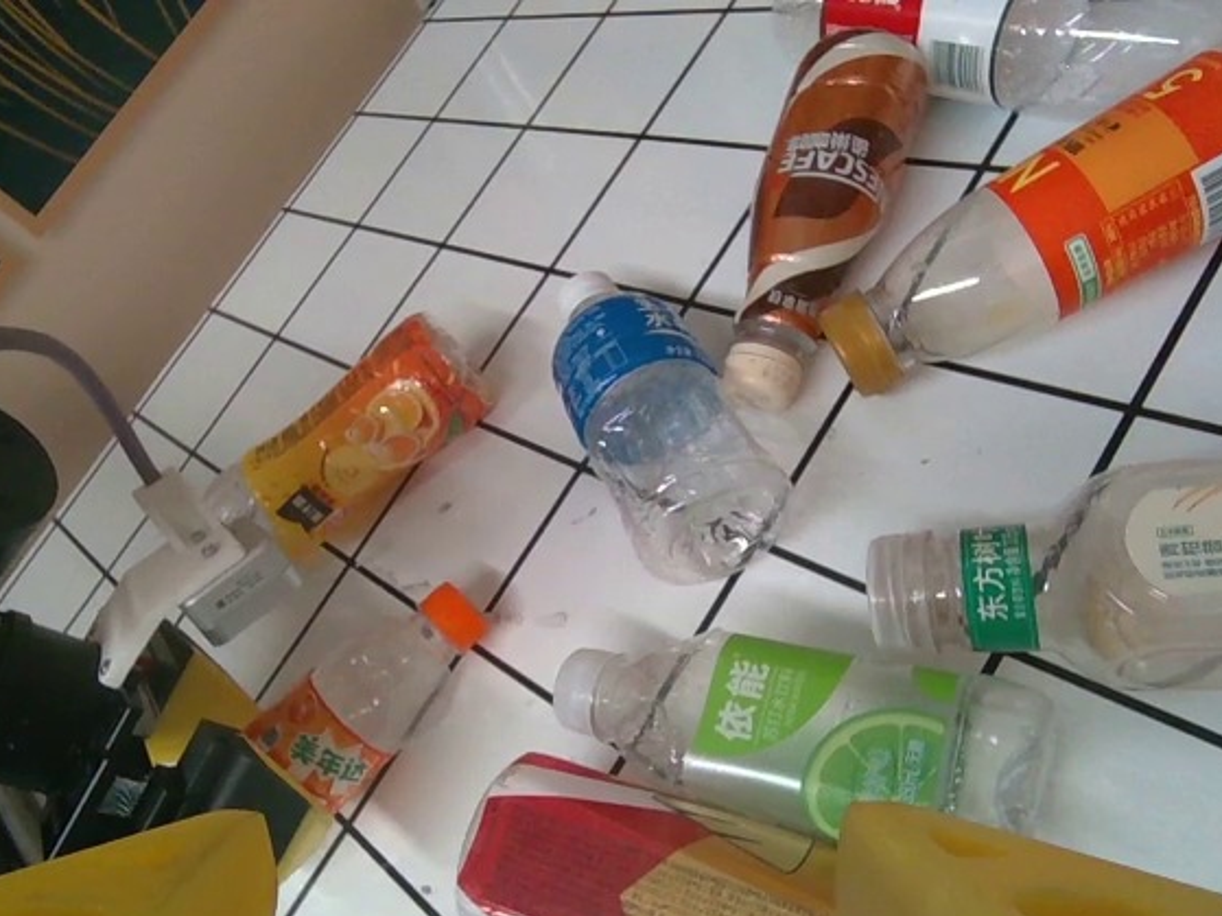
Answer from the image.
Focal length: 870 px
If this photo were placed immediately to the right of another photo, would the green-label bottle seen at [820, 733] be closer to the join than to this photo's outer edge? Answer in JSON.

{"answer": "no"}

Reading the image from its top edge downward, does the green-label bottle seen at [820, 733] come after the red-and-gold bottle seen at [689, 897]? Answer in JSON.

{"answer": "no"}

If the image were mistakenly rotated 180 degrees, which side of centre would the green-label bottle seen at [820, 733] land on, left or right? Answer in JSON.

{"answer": "left"}

